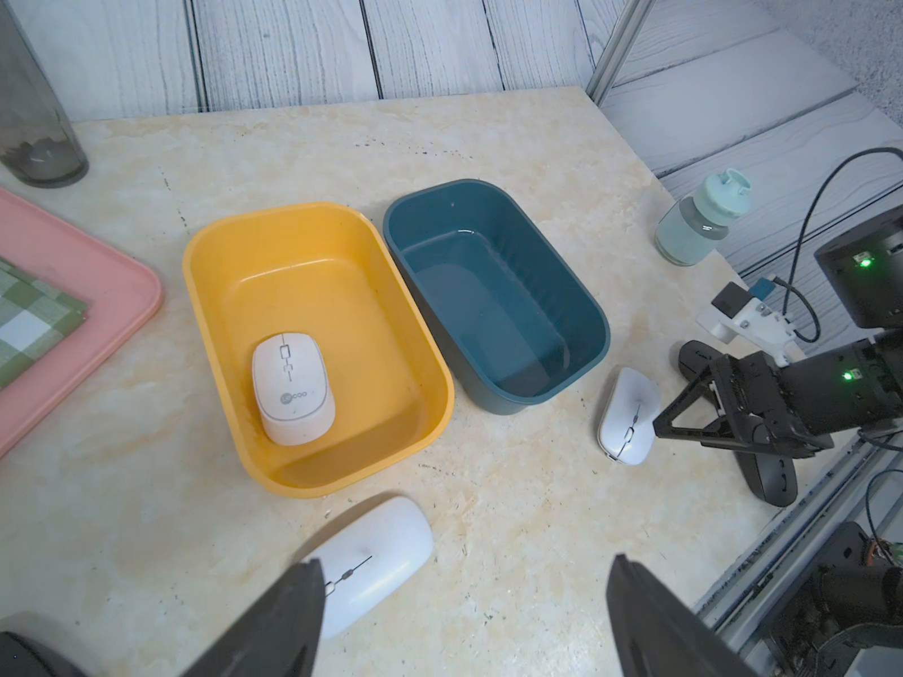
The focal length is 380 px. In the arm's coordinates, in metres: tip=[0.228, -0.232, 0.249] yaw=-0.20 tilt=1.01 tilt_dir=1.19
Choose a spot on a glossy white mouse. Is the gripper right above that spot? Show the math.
Glossy white mouse: pixel (380, 548)
Going straight down, the gripper lands at: (374, 579)
Offset right in the image ≈ 0.003 m
Offset up in the image ≈ 0.019 m
Image right, in the arm's axes = (cos(yaw), sin(yaw)) = (cos(-0.20), sin(-0.20)) = (0.980, -0.199)
Image up, in the arm's axes = (-sin(yaw), cos(yaw)) = (0.199, 0.980)
Move = offset right × image right + offset up × image up = 0.003 × (0.980, -0.199) + 0.019 × (0.199, 0.980) = (0.007, 0.018) m
Goal = tip + move = (0.228, -0.232) + (0.007, 0.018) = (0.235, -0.214) m
Length of the move = √(0.007² + 0.018²) = 0.019 m
Lined up (within 0.02 m)? 0.019 < 0.02, so yes
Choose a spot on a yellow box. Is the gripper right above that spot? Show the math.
Yellow box: pixel (290, 269)
Going straight down, the gripper lands at: (374, 579)
Offset right in the image ≈ -0.109 m
Offset up in the image ≈ 0.259 m
Image right, in the arm's axes = (cos(yaw), sin(yaw)) = (cos(-0.20), sin(-0.20)) = (0.980, -0.199)
Image up, in the arm's axes = (-sin(yaw), cos(yaw)) = (0.199, 0.980)
Move = offset right × image right + offset up × image up = -0.109 × (0.980, -0.199) + 0.259 × (0.199, 0.980) = (-0.055, 0.276) m
Goal = tip + move = (0.228, -0.232) + (-0.055, 0.276) = (0.173, 0.044) m
Length of the move = √((-0.055)² + 0.276²) = 0.281 m
Lined up (within 0.02 m)? 0.281 ≥ 0.02, so no
